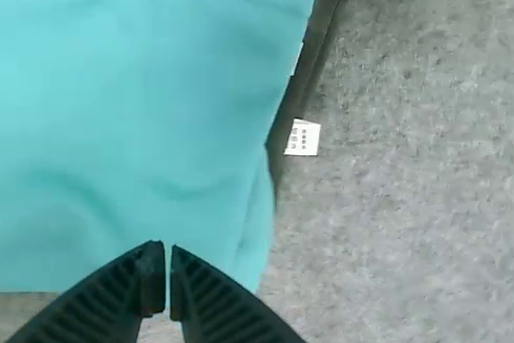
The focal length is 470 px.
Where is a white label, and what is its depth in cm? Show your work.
Location: (304, 137)
Edges: (300, 155), (305, 121)
Span in the image = √((305 − 300)² + (155 − 121)²) = 34 px
True span ≈ 1.5 cm
Depth = focal length × true span ÷ span in the image = 470 × 1.5 ÷ 34 = 20.7 cm
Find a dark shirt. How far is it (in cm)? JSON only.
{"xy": [325, 19], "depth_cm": 19.3}
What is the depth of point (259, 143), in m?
0.198
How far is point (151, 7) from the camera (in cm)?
17.7
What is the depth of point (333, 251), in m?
0.247
